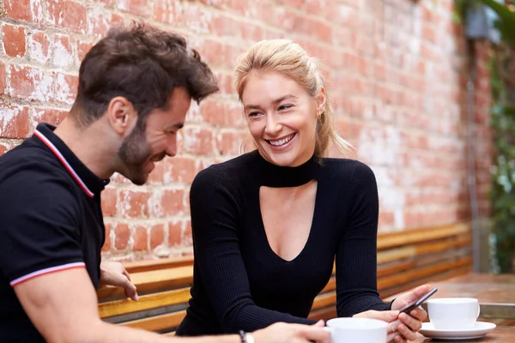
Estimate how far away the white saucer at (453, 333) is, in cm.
201.1
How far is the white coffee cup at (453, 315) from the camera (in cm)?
200.9
